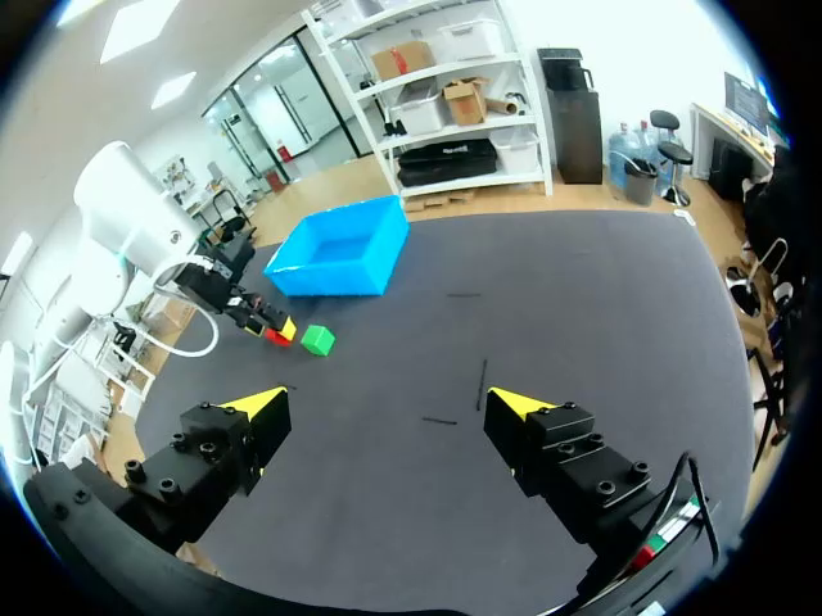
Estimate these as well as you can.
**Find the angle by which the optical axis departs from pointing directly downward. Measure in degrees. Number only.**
43

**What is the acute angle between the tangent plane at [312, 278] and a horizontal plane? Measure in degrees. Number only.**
87

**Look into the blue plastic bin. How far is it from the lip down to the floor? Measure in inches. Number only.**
2.8

